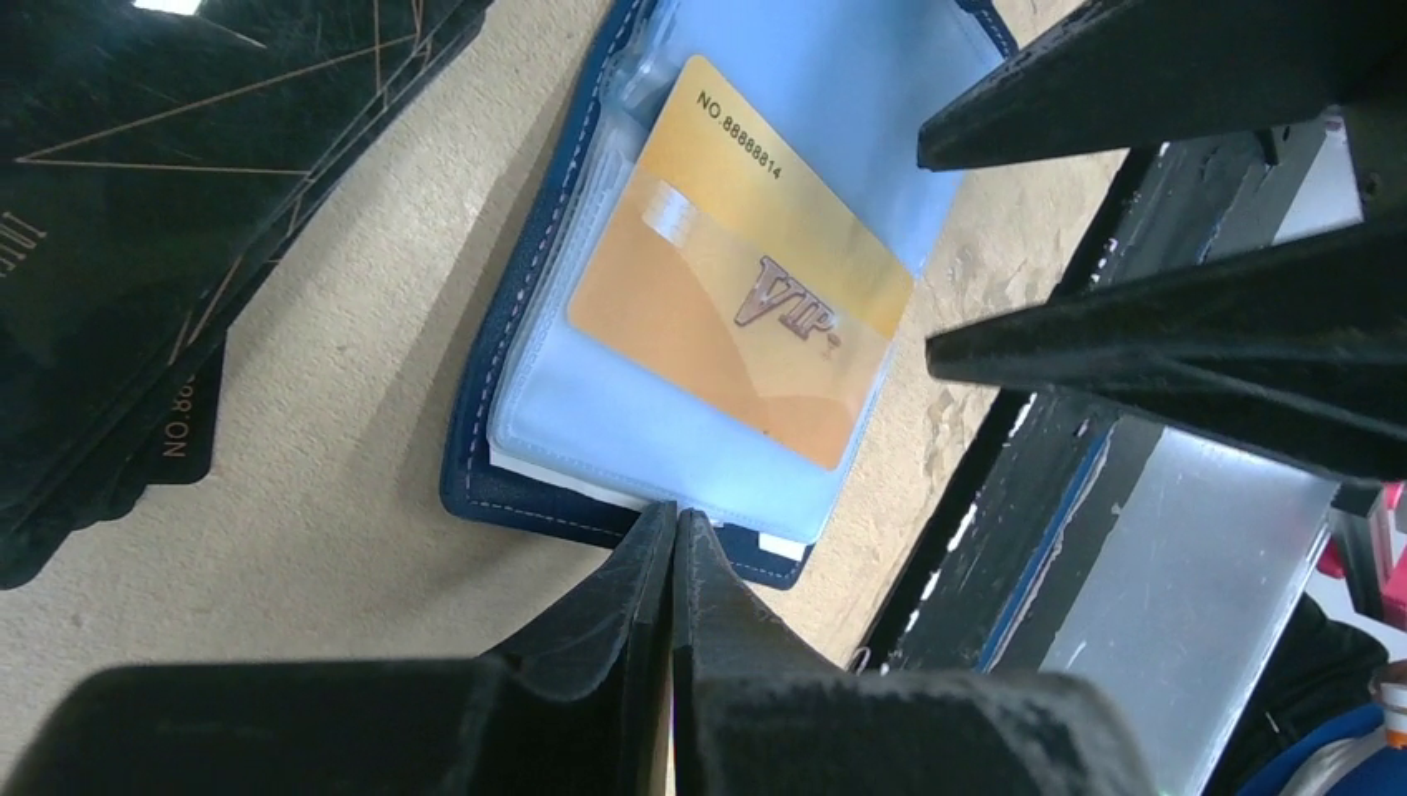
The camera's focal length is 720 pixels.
teleop here, will the gold card at (745, 291) fit between the pads at 3 cm open?
1) Yes 2) No
Answer: 2
the depth at the card holder at (490, 493)?
1) 6.5 cm 2) 3.1 cm 3) 13.4 cm
Answer: 3
